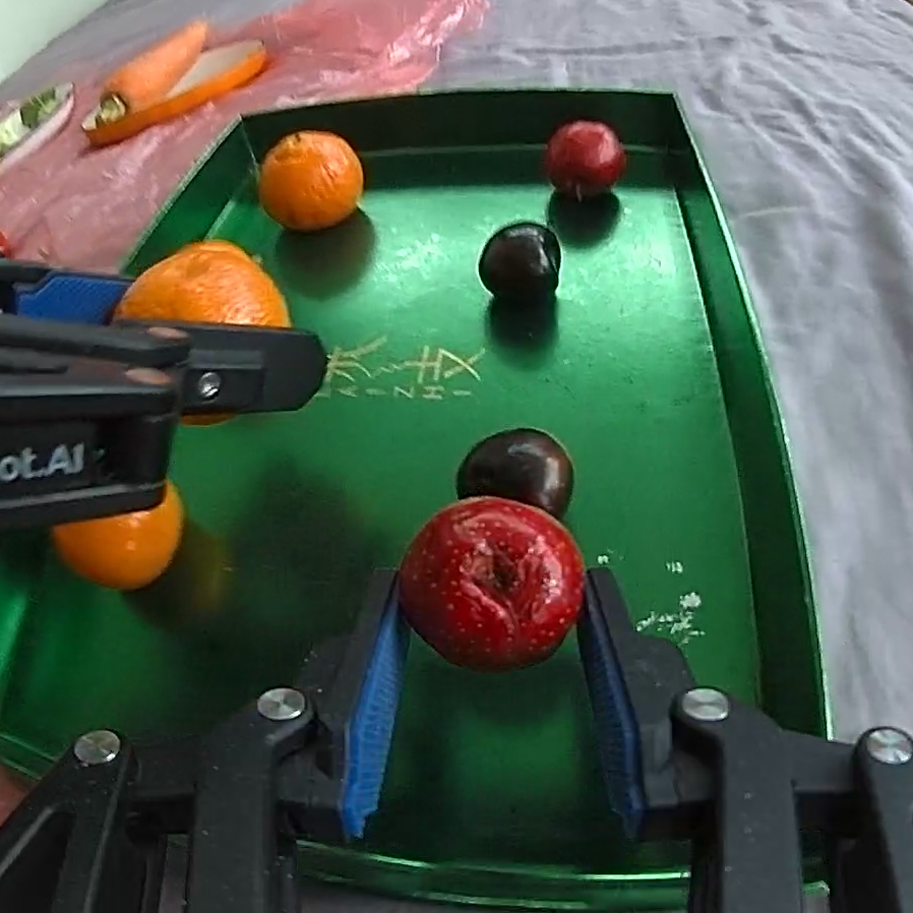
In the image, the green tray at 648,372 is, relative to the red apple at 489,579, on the right.
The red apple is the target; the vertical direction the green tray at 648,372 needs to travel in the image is down.
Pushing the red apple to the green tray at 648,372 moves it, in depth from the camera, farther
